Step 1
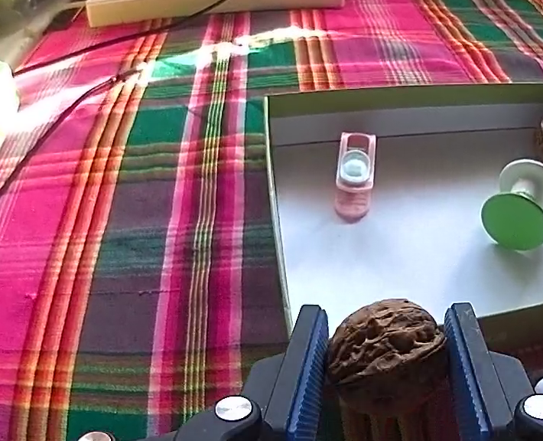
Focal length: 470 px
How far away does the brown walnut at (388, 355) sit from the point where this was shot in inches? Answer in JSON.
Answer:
{"value_in": 3.9}
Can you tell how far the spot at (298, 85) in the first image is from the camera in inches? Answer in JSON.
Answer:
{"value_in": 12.1}
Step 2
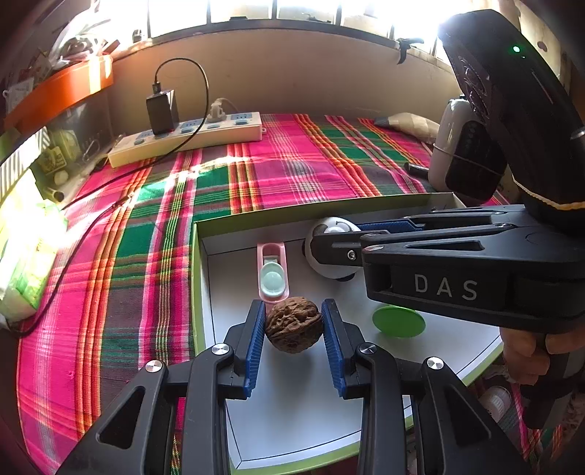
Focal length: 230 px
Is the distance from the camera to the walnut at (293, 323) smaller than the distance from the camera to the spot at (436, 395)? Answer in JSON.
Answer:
{"value": false}
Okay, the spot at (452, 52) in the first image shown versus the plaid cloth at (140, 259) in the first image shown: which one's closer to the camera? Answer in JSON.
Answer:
{"value": "plaid cloth at (140, 259) in the first image shown"}
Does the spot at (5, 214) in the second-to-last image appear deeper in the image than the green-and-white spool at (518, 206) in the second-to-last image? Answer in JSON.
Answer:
{"value": true}
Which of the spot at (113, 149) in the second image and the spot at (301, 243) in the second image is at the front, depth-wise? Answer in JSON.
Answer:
{"value": "spot at (301, 243) in the second image"}
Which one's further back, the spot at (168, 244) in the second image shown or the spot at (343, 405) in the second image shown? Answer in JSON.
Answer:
{"value": "spot at (168, 244) in the second image shown"}
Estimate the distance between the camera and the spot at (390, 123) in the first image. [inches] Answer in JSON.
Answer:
{"value_in": 10.1}
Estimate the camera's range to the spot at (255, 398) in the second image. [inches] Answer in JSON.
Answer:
{"value_in": 4.0}
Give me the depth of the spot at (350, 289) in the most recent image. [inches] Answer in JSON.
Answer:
{"value_in": 5.9}
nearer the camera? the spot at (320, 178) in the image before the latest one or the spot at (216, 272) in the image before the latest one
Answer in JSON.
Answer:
{"value": "spot at (216, 272) in the image before the latest one"}
